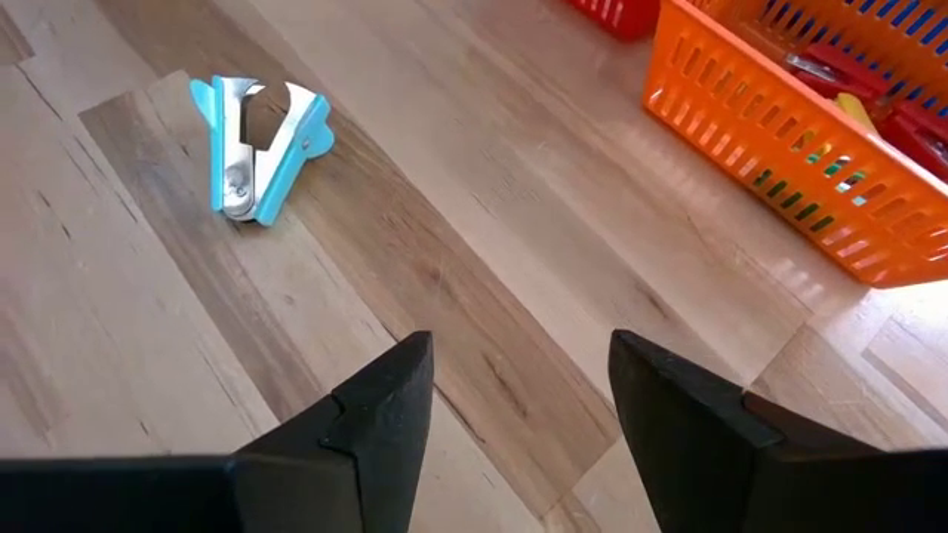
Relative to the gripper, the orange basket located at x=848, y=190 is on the right.
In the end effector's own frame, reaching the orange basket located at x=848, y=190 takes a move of 11.8 cm right, 2.2 cm up and 7.1 cm forward.
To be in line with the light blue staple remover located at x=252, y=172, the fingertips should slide 9.5 cm left.
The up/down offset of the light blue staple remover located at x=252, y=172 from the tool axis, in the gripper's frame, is 2.7 cm up.
